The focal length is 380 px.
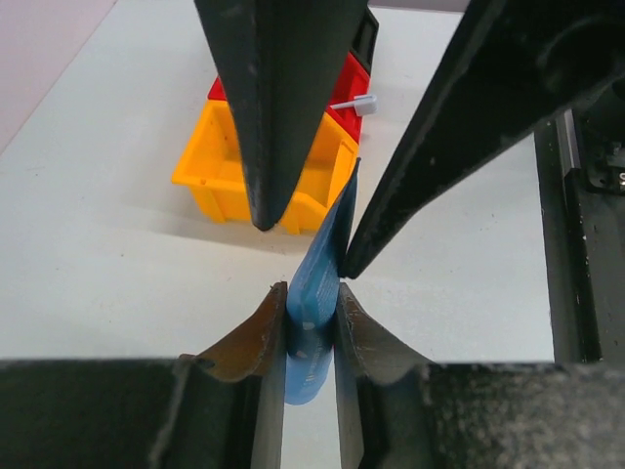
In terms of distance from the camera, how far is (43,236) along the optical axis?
1.466 feet

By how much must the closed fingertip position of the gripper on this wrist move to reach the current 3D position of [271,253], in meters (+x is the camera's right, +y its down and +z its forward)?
(-0.047, 0.000, 0.276)

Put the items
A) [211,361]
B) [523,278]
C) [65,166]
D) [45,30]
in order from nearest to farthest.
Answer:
[211,361] < [523,278] < [65,166] < [45,30]

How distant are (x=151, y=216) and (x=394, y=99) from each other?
35.9 cm

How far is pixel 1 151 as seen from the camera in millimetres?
513

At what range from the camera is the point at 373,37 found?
1.835ft

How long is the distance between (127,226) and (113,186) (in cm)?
6.8

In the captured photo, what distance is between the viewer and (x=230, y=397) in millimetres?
43

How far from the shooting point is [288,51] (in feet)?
0.224

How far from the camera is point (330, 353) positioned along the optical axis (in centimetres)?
12.8

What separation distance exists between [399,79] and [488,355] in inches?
15.53

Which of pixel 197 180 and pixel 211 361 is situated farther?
pixel 197 180

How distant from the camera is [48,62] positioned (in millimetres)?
563

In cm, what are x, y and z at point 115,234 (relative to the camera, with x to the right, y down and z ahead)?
(-23.5, -0.3, 44.5)

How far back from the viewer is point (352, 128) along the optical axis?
45.2 centimetres

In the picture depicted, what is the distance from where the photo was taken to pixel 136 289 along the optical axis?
0.410 metres

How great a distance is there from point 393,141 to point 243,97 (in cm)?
45.3

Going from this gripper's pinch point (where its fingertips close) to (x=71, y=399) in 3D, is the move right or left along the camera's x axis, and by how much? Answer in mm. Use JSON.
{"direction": "left", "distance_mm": 19}

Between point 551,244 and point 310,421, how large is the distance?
32.2 centimetres

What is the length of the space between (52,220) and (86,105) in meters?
0.198

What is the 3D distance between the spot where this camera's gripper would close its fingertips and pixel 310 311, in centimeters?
4.9

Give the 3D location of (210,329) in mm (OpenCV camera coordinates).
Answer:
(-107, 94, 387)

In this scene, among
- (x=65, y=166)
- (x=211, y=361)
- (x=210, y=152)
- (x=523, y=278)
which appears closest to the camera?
(x=211, y=361)

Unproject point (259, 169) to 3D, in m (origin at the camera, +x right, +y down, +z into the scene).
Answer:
(-0.013, -0.015, 0.087)

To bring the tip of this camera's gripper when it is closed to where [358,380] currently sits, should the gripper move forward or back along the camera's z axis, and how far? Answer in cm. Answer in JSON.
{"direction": "back", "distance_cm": 8.6}

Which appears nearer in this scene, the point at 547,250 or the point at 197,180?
the point at 197,180
